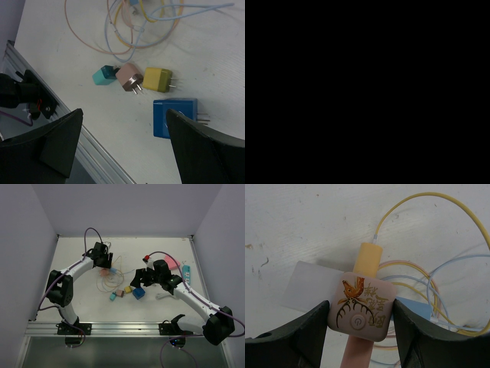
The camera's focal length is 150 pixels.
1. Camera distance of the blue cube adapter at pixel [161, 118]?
Roughly 22.9 cm.
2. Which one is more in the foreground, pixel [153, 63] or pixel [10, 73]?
The nearer one is pixel [153, 63].
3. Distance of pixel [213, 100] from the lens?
I'd estimate 24.2 cm.
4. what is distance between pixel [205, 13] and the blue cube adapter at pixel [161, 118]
Looks like 18.5 cm.
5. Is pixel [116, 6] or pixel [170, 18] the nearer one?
Should be pixel [170, 18].
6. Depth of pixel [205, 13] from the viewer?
I'd estimate 24.3 cm.
